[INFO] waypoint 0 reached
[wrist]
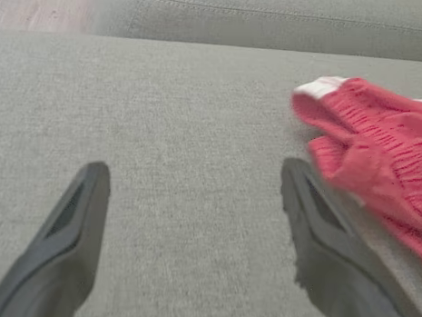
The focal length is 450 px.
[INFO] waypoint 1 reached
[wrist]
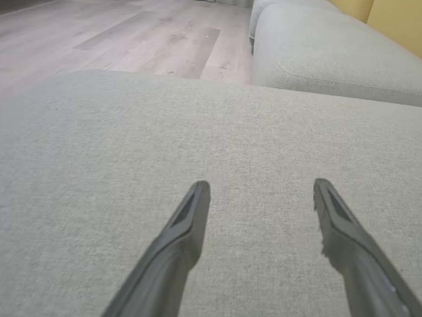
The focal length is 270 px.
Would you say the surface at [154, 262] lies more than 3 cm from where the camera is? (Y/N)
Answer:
Y
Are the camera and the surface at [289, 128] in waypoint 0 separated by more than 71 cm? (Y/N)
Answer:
N
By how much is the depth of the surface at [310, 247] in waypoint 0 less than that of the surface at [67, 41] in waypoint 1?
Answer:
165 cm
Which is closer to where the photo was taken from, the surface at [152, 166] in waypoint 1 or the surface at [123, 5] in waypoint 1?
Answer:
The surface at [152, 166] in waypoint 1
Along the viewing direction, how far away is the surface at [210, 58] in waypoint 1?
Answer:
168 cm
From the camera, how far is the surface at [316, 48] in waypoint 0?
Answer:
60 cm
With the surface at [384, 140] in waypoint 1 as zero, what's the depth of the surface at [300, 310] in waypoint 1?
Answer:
-14 cm
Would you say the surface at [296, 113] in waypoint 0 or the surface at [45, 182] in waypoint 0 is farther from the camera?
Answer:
The surface at [296, 113] in waypoint 0
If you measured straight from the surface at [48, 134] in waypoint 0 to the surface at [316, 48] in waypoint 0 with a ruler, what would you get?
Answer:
44 cm
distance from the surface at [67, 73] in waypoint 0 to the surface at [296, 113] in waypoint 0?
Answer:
16 cm
